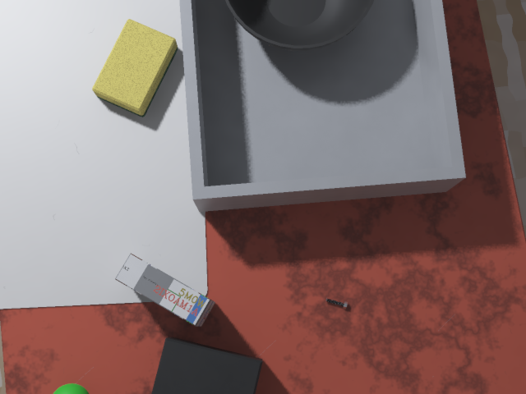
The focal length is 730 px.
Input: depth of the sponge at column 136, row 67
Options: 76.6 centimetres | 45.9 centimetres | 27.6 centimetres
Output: 76.6 centimetres
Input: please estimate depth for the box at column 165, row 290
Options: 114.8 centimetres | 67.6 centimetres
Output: 67.6 centimetres
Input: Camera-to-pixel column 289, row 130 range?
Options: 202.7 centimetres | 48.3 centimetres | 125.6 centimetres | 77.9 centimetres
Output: 77.9 centimetres
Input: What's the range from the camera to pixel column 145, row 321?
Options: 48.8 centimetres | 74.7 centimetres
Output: 74.7 centimetres
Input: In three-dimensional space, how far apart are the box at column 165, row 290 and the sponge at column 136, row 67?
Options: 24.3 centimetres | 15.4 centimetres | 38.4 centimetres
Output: 24.3 centimetres
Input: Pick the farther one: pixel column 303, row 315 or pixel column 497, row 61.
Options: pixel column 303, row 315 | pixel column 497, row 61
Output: pixel column 497, row 61
